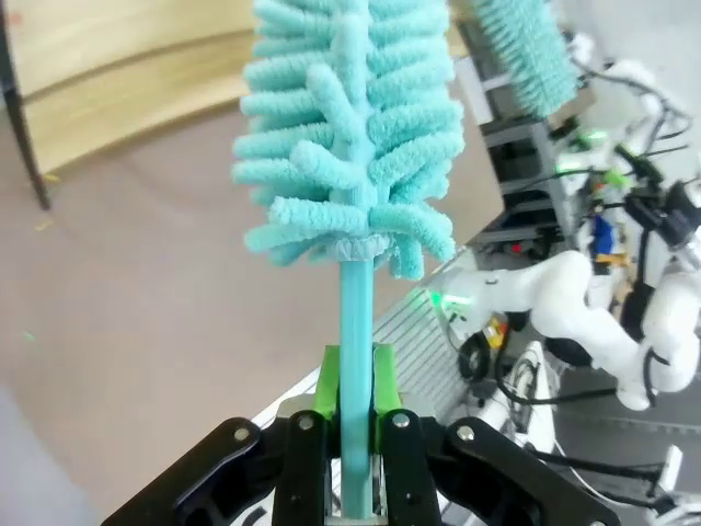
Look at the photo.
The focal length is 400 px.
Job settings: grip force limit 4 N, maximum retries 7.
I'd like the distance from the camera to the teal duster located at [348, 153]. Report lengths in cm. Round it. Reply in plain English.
Its depth is about 10 centimeters.
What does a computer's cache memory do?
It keeps frequently used data close to the processor so it can be reached faster.
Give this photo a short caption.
Wrist view in a robot workspace
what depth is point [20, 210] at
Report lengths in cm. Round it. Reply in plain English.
It's about 39 centimeters away.
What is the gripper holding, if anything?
A teal duster by its handle
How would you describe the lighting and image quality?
The scene is brightly lit and somewhat washed out, with a slightly soft, hazy look.
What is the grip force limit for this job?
The grip force limit is 4 N.
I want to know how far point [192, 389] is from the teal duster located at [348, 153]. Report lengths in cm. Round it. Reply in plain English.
~55 centimeters
